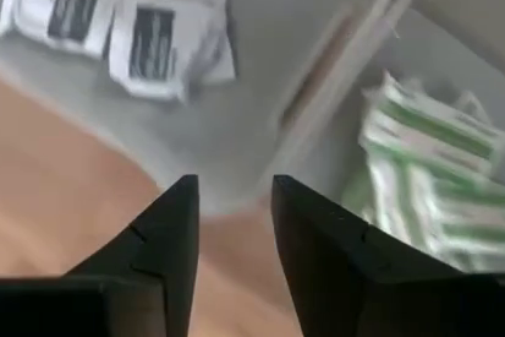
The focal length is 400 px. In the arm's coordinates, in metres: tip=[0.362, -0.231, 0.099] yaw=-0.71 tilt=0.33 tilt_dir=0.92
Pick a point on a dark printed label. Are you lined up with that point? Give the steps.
Dark printed label: pixel (153, 55)
Going straight down, the gripper lands at: (233, 169)
Error right in the picture ≈ -0.037 m
Error up in the picture ≈ 0.050 m
Picture right, in the arm's axes = (cos(yaw), sin(yaw)) = (cos(-0.71), sin(-0.71)) = (0.758, -0.652)
Picture up, in the arm's axes = (-sin(yaw), cos(yaw)) = (0.652, 0.758)
Move = error right × picture right + error up × picture up = -0.037 × (0.758, -0.652) + 0.050 × (0.652, 0.758) = (0.005, 0.062) m
Goal = tip + move = (0.362, -0.231) + (0.005, 0.062) = (0.367, -0.169) m
Length of the move = √(0.005² + 0.062²) = 0.062 m
Lined up (within 0.02 m)? 0.062 ≥ 0.02, so no
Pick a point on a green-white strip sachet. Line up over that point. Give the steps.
Green-white strip sachet: pixel (417, 129)
Going straight down, the gripper lands at: (233, 169)
Error right in the picture ≈ 0.091 m
Error up in the picture ≈ 0.012 m
Picture right, in the arm's axes = (cos(yaw), sin(yaw)) = (cos(-0.71), sin(-0.71)) = (0.758, -0.652)
Picture up, in the arm's axes = (-sin(yaw), cos(yaw)) = (0.652, 0.758)
Move = error right × picture right + error up × picture up = 0.091 × (0.758, -0.652) + 0.012 × (0.652, 0.758) = (0.077, -0.050) m
Goal = tip + move = (0.362, -0.231) + (0.077, -0.050) = (0.439, -0.281) m
Length of the move = √(0.077² + (-0.050)²) = 0.092 m
Lined up to begin with (within 0.02 m)? 0.092 ≥ 0.02, so no
